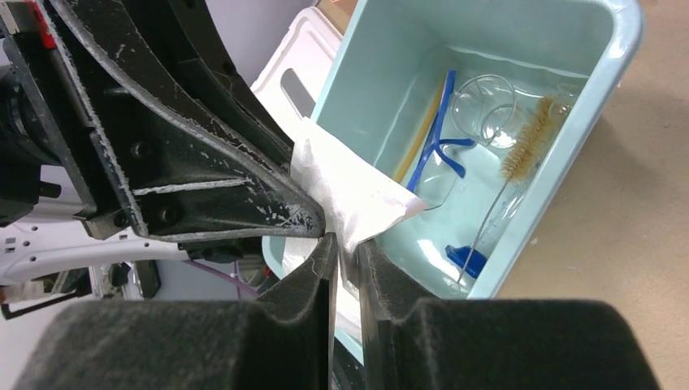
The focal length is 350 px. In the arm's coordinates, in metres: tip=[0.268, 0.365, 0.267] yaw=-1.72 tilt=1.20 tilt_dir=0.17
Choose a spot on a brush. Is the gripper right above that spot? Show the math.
Brush: pixel (537, 133)
Where the gripper would land: (347, 236)
Gap right in the image ≈ 0.039 m
Gap up in the image ≈ 0.103 m
Image right, in the arm's axes = (cos(yaw), sin(yaw)) = (cos(-1.72), sin(-1.72)) = (-0.149, -0.989)
Image up, in the arm's axes = (-sin(yaw), cos(yaw)) = (0.989, -0.149)
Move = gap right × image right + gap up × image up = 0.039 × (-0.149, -0.989) + 0.103 × (0.989, -0.149) = (0.096, -0.054) m
Target = tip + move = (0.268, 0.365) + (0.096, -0.054) = (0.364, 0.311) m
Length of the move = √(0.096² + (-0.054)²) = 0.110 m
Lined up (within 0.02 m)? 0.110 ≥ 0.02, so no
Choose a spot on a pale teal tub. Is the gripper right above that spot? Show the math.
Pale teal tub: pixel (546, 42)
Where the gripper would land: (347, 236)
Gap right in the image ≈ 0.062 m
Gap up in the image ≈ 0.154 m
Image right, in the arm's axes = (cos(yaw), sin(yaw)) = (cos(-1.72), sin(-1.72)) = (-0.149, -0.989)
Image up, in the arm's axes = (-sin(yaw), cos(yaw)) = (0.989, -0.149)
Move = gap right × image right + gap up × image up = 0.062 × (-0.149, -0.989) + 0.154 × (0.989, -0.149) = (0.143, -0.084) m
Target = tip + move = (0.268, 0.365) + (0.143, -0.084) = (0.411, 0.281) m
Length of the move = √(0.143² + (-0.084)²) = 0.166 m
Lined up (within 0.02 m)? 0.166 ≥ 0.02, so no
